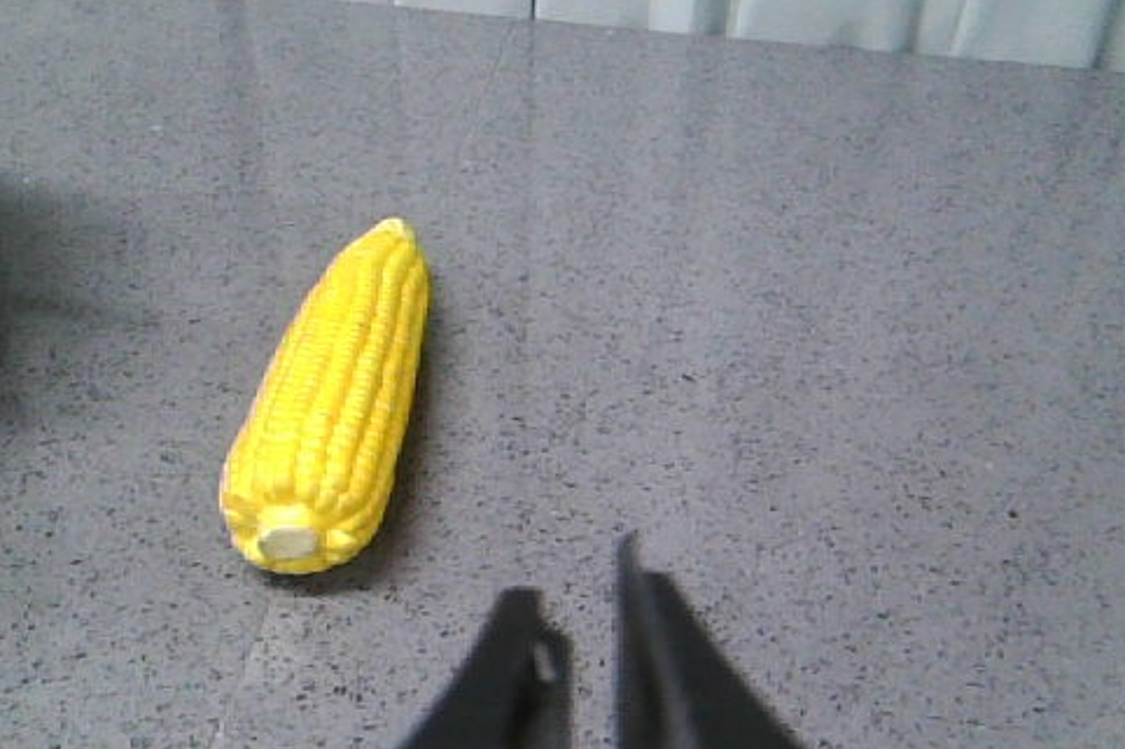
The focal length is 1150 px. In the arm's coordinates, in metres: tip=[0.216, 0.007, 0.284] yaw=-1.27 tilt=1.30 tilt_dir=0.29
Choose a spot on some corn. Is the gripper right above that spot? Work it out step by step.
Corn: at (334, 397)
Spot straight below the gripper: below the image
Error right in the image: about -0.074 m
Error up in the image: about 0.201 m
Image right, in the arm's axes = (cos(yaw), sin(yaw)) = (cos(-1.27), sin(-1.27)) = (0.296, -0.955)
Image up, in the arm's axes = (-sin(yaw), cos(yaw)) = (0.955, 0.296)
Move = error right * image right + error up * image up = -0.074 * (0.296, -0.955) + 0.201 * (0.955, 0.296) = (0.170, 0.130) m
New position = tip + move = (0.216, 0.007) + (0.170, 0.130) = (0.386, 0.137) m
Distance to move = sqrt(0.170^2 + 0.130^2) = 0.214 m
Lined up (within 0.02 m)? 0.214 >= 0.02, so no
